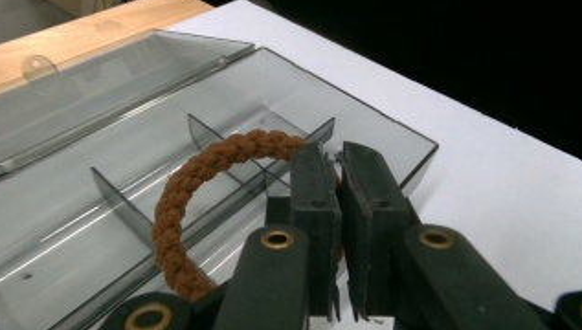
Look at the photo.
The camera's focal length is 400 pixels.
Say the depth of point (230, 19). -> 354 mm
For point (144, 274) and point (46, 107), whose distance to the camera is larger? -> point (46, 107)
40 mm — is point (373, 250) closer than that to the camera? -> no
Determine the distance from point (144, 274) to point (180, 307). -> 115 mm
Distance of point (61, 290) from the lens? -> 170 mm
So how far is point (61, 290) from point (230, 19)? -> 265 mm
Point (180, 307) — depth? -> 60 mm
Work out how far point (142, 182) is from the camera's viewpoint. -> 213 mm
